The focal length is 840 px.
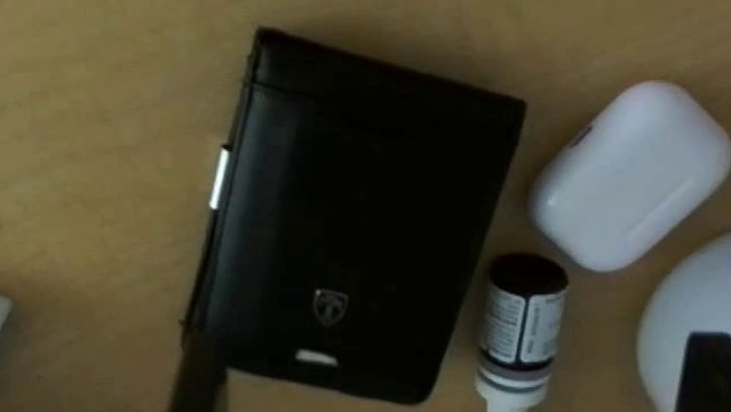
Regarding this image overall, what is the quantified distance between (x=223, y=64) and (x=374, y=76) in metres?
0.05

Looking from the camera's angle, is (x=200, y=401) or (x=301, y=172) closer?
(x=200, y=401)

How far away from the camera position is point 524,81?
0.28m

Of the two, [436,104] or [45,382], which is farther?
[45,382]

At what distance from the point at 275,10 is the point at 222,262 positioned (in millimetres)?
79

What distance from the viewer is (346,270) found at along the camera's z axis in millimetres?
267

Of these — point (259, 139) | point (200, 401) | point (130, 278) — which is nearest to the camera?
point (200, 401)

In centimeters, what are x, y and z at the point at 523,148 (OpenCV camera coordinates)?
(5.3, -1.9, 29.2)

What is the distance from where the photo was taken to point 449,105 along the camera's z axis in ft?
0.84

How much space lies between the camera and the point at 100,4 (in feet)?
0.82

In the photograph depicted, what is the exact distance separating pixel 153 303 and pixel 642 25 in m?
0.19

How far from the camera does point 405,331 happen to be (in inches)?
10.92

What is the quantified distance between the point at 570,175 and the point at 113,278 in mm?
157

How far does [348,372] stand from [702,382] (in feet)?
0.47

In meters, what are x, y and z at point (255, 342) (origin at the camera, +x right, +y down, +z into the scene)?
(-0.036, 0.045, 0.271)

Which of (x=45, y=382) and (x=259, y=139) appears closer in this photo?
(x=259, y=139)

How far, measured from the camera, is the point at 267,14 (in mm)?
261

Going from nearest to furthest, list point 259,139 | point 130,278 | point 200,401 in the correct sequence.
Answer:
point 200,401, point 259,139, point 130,278

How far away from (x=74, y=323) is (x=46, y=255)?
2.9cm

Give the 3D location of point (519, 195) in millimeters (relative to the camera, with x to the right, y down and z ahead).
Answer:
(53, -3, 298)

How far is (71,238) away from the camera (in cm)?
27.3

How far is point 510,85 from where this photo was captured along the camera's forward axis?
28.3 cm

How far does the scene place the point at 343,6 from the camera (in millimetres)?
264
